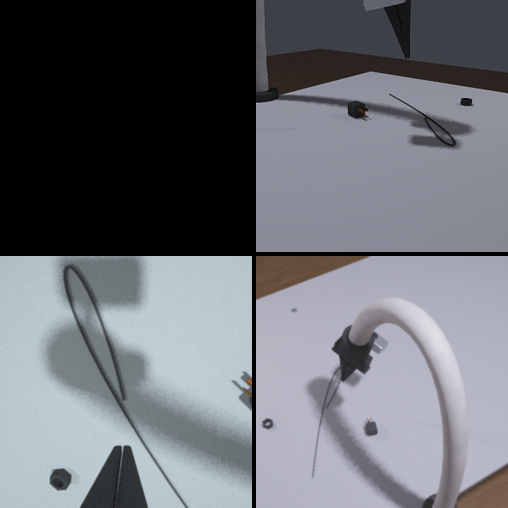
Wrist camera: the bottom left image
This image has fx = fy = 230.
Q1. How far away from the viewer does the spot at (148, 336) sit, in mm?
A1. Roughly 231 millimetres from the viewpoint.

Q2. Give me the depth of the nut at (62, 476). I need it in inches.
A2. Its depth is about 13 inches.

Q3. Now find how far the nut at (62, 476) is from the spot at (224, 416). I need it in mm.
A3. approx 227 millimetres

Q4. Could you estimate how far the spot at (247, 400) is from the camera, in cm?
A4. The depth is 22 centimetres.

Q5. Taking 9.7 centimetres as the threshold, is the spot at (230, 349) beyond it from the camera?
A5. yes

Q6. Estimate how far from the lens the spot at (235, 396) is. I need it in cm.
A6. Estimated at 23 centimetres.

